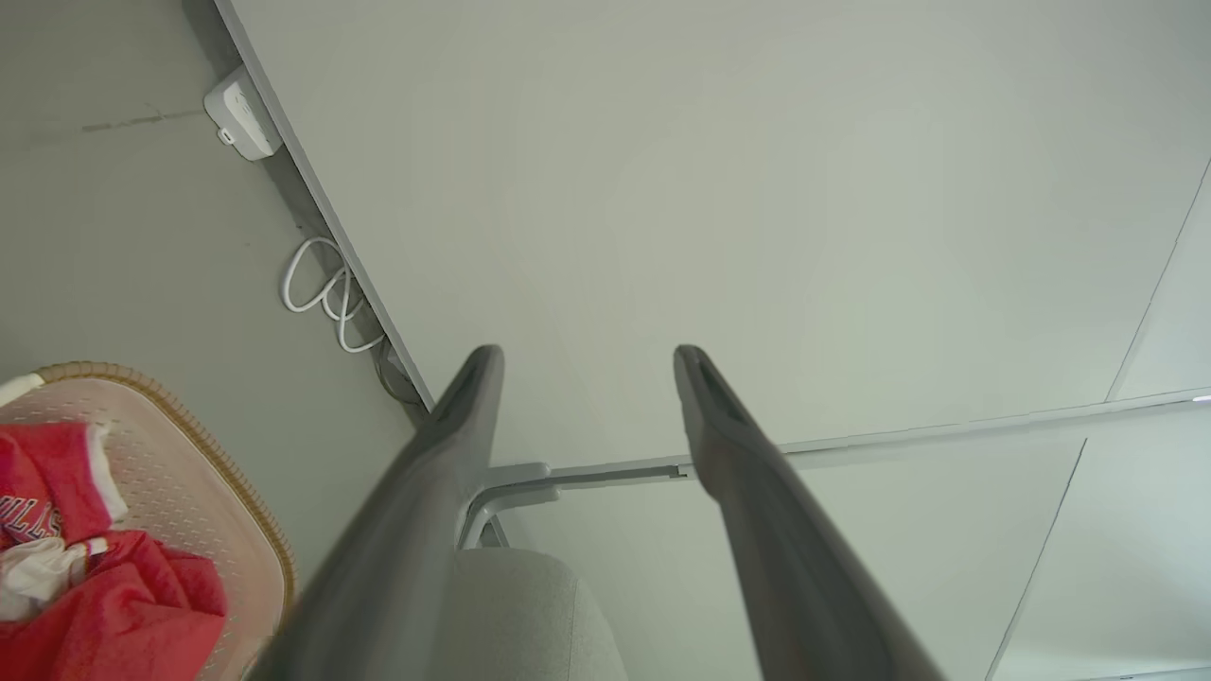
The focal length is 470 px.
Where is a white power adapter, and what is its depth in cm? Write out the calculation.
Pixel: (233, 102)
Endpoints: (220, 128), (264, 106)
Size in the image = √((264 − 220)² + (128 − 106)²) = 49 px
Actual size ≈ 6.2 cm
Depth = focal length × actual size ÷ size in the image = 470 × 6.2 ÷ 49 = 59.5 cm
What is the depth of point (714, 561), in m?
1.067
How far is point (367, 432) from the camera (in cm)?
77.1
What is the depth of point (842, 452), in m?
0.861
